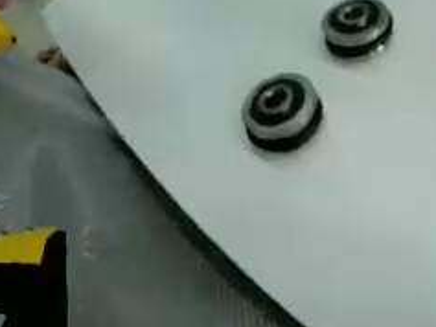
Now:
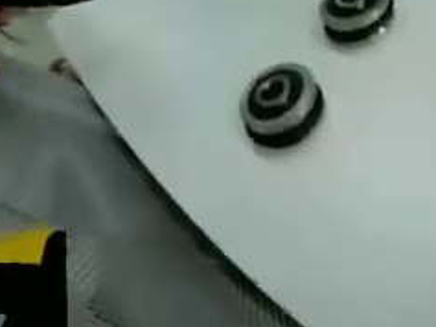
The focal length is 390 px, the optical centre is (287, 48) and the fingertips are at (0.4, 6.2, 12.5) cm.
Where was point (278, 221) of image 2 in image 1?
[279, 223]
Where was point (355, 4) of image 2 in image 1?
[357, 21]
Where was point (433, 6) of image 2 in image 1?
[433, 23]
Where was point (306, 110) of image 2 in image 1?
[307, 119]
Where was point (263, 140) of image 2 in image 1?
[265, 144]
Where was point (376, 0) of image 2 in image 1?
[377, 19]
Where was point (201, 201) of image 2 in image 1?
[202, 203]
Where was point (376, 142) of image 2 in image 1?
[374, 151]
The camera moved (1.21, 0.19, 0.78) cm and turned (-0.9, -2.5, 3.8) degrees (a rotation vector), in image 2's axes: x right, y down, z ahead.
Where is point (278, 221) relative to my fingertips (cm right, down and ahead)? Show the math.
Same point in image 1: (279, 223)
Lens distortion: large, but it has little effect on this depth
With the camera's turn undone = (279, 223) rotated by (0.9, 2.5, -3.8) degrees = (307, 215)
Parallax in x = 307 - 278 = 29 px
Pixels from centre = 307 - 287 = 20 px
Depth = (focal length * move right - pixels from centre * move ahead) / parallax = (390 * 1.21 - 20 * 0.78) / 29 = (471.9 - 15.6) / 29 = 456.3 / 29 = 15.7 cm
Right of the camera ~ -0.4 cm
Down from the camera ~ 7.5 cm
From the fingertips = (right, down, depth) - fingertips = (-0.4, 7.5, 15.7) - (0.4, 6.2, 12.5) = (-0.8, 1.3, 3.2) cm
Between the fingers? no
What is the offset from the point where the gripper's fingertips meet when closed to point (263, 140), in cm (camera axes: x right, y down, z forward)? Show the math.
Same point in image 1: (265, 144)
Lens distortion: small
With the camera's turn undone = (265, 144) rotated by (0.9, 2.5, -3.8) degrees = (288, 138)
Parallax in x = 288 - 263 = 25 px
Pixels from centre = 288 - 287 = 1 px
Depth = (focal length * move right - pixels from centre * move ahead) / parallax = (390 * 1.21 - 1 * 0.78) / 25 = (471.9 - 0.78) / 25 = 471.12 / 25 = 18.8 cm
Right of the camera ~ -1.2 cm
Down from the camera ~ 4.6 cm
From the fingertips = (right, down, depth) - fingertips = (-1.2, 4.6, 18.8) - (0.4, 6.2, 12.5) = (-1.6, -1.6, 6.3) cm
Between the fingers? no
